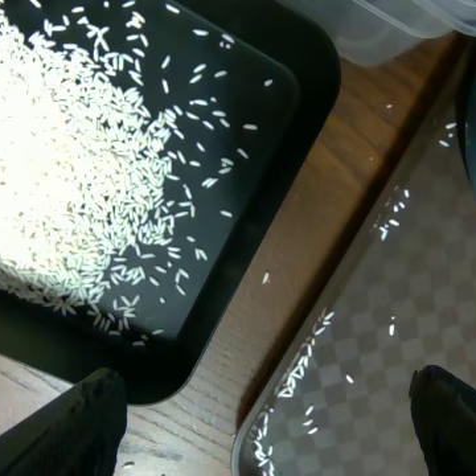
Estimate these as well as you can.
Q1. Does the TCP fall short of the black tray at <283, 52> after 100 mm along its heading? Write 1 for yes and 0 for no.
A1. 1

Q2. Aligning with the black tray at <283, 52>. Lateral correction? Vertical correction? Measure in millimetres.
A2. 9 to the right, then 62 up

